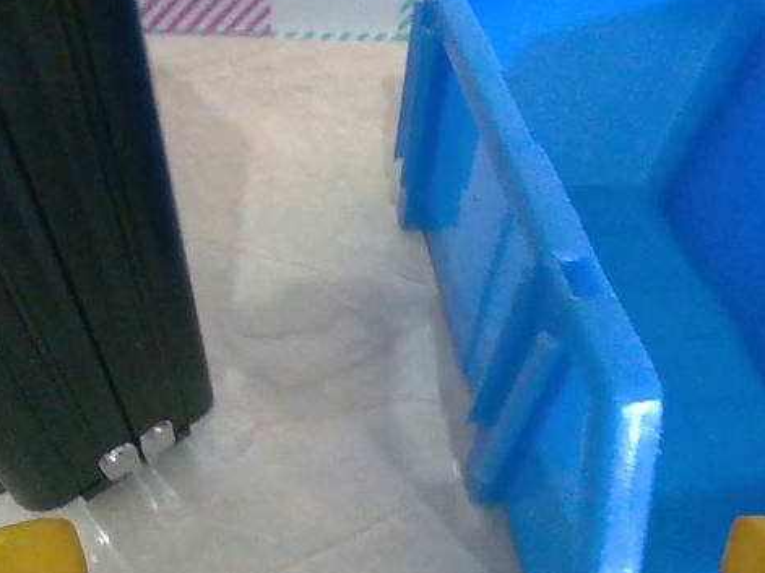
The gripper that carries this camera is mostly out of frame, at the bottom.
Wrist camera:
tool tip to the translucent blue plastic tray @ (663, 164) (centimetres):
29.9
